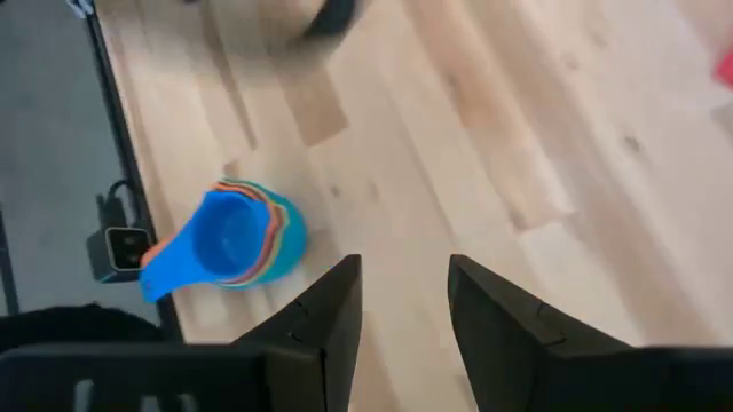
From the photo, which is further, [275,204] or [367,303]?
[367,303]

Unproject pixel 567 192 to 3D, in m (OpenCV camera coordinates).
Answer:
(0.148, -0.014, 0.279)

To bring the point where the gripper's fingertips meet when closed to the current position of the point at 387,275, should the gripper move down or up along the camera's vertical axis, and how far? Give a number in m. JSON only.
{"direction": "down", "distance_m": 0.035}

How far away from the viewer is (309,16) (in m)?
0.362

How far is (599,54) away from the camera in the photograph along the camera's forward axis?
0.934ft

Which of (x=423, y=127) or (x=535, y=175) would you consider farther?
(x=423, y=127)

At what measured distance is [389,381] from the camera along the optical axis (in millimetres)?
299

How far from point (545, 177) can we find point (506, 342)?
247mm

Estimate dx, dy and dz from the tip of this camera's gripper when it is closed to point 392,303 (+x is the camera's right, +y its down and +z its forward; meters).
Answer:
(0.006, 0.058, 0.197)

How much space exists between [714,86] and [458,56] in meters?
0.183

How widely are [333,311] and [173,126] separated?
0.397 meters

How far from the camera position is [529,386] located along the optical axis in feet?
0.202

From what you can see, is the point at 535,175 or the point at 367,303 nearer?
the point at 535,175

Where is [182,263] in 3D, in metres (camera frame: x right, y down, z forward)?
(-0.147, 0.041, 0.287)

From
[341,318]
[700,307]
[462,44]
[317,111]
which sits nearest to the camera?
[341,318]

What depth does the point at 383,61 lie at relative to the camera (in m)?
0.334

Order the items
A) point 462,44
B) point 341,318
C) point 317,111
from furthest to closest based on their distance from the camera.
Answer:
point 317,111, point 462,44, point 341,318

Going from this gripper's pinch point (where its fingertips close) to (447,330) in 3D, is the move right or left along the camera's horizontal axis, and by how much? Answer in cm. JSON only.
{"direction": "right", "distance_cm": 4.9}

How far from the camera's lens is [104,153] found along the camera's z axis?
41.3 centimetres

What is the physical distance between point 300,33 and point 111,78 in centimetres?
24.2

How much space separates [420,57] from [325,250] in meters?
0.189

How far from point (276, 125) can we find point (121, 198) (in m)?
0.182

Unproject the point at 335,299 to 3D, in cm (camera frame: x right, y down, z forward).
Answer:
(-0.7, 1.8, 7.5)

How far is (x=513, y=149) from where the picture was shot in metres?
0.294

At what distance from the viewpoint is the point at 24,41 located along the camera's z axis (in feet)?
1.569

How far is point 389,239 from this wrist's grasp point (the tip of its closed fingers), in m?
0.204

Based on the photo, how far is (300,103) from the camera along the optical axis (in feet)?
1.157
